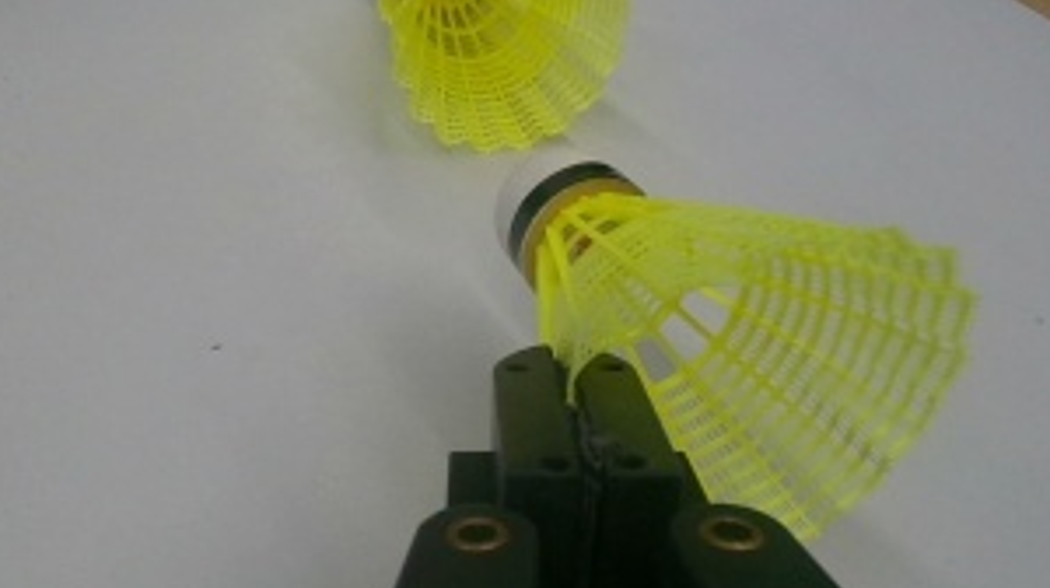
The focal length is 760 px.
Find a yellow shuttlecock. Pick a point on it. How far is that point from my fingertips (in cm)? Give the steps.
Where the fingertips would meet: pixel (552, 404), depth ~ 11.2 cm
Yellow shuttlecock: pixel (502, 8), depth ~ 23.2 cm
Ahead = object depth - fingertip depth = 23.2 - 11.2 = 12.0 cm
Right of the fingertips ~ -0.6 cm
Down from the fingertips ~ -11.4 cm
Total distance = sqrt(ahead**2 + right**2 + down**2) = sqrt(12.0**2 + (-0.6)**2 + (-11.4)**2) = 16.6 cm
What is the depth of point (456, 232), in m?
0.197
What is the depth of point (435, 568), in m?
0.066
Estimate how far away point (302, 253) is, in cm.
18.5
